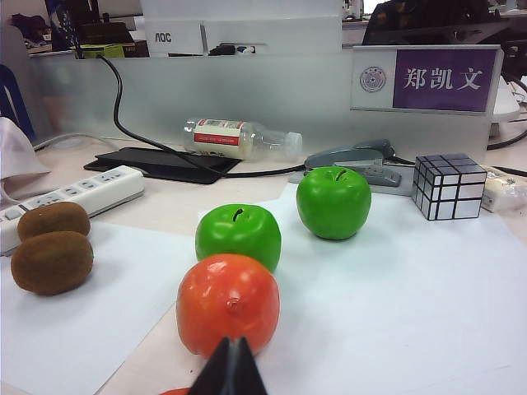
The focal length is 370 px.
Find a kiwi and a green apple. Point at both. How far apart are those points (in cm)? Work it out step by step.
Kiwi: pixel (52, 262), depth ≈ 35.0 cm
Green apple: pixel (333, 193), depth ≈ 37.7 cm
Difference in the image plane ≈ 27.5 cm
Depth difference = 37.7 - 35.0 = 2.7 cm
Total distance = √(difference in the image plane² + depth difference²) = √(27.5² + 2.7²) = 27.6 cm
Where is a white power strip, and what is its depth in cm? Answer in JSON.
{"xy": [100, 192], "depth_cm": 50.0}
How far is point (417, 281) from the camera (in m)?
0.345
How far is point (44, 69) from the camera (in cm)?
79.2
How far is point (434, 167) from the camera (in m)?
0.426
